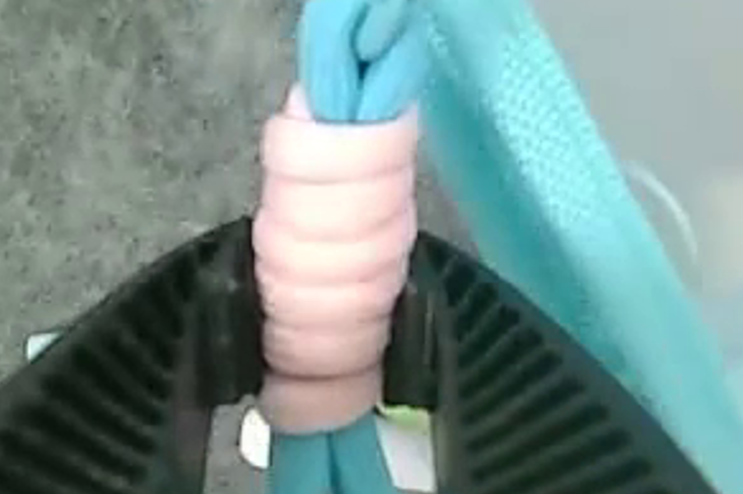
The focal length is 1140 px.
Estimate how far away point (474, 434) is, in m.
0.10
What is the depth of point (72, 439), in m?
0.10
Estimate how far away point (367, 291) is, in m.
0.12
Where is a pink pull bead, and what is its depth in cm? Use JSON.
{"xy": [334, 230], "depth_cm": 12.3}
